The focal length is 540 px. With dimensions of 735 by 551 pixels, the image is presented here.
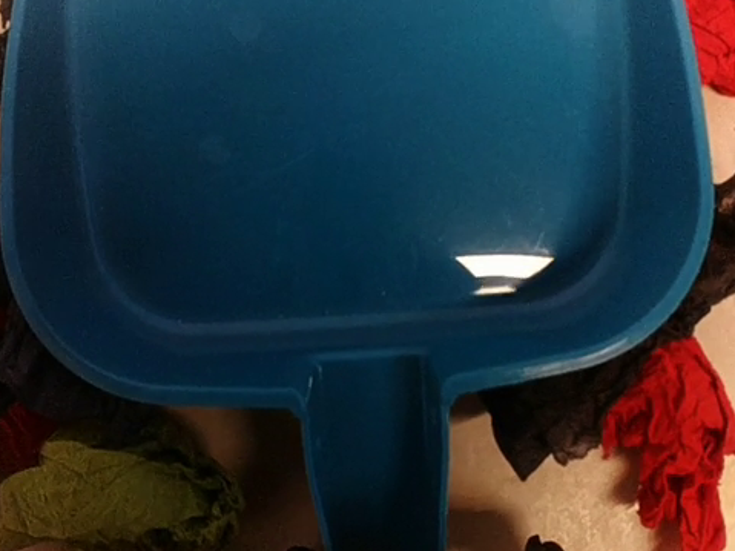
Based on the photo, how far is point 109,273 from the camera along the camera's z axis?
0.302 feet

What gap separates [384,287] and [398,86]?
0.117 feet

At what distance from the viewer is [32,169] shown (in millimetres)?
78

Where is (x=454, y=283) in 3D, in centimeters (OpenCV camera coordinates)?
(1.5, 0.1, 9.5)

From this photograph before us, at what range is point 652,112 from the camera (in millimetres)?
86

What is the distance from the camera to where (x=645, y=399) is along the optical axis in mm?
85

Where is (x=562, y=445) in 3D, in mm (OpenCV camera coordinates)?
(30, 26, 77)

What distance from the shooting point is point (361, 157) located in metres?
0.09

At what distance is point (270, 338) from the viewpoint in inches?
3.59

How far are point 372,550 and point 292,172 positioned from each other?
0.215 ft

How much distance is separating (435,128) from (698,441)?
2.91 inches

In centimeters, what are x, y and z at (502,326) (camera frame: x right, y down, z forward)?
(2.2, 0.8, 8.8)

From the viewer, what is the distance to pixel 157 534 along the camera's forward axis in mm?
80

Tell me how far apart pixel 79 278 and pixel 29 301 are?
14mm

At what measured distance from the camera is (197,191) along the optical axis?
0.304 ft

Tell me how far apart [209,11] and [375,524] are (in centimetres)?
9.3

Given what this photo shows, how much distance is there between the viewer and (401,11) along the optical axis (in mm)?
90

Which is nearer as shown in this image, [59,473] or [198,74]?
[59,473]

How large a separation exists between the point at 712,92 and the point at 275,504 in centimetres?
13.3

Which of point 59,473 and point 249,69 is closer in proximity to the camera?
point 59,473
